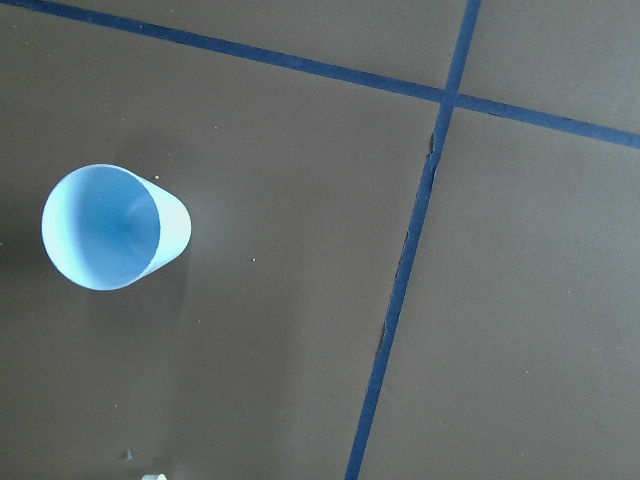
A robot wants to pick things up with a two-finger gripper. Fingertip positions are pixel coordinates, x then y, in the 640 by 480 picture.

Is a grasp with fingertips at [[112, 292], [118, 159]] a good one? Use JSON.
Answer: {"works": true}

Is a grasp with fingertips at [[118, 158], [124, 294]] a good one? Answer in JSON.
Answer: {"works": true}

